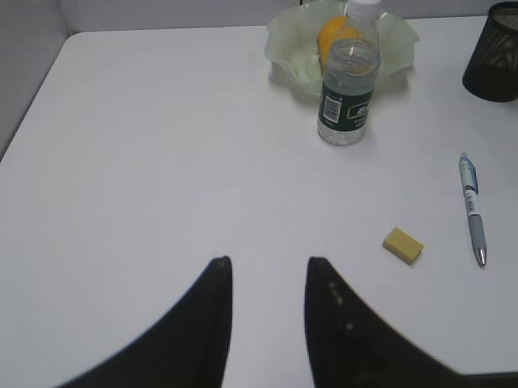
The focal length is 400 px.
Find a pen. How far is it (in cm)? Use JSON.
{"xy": [472, 210], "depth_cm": 41.2}
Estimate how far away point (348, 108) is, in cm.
44.5
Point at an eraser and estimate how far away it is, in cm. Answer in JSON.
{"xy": [402, 245], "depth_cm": 38.5}
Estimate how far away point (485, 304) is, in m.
0.36
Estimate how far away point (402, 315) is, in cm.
35.1
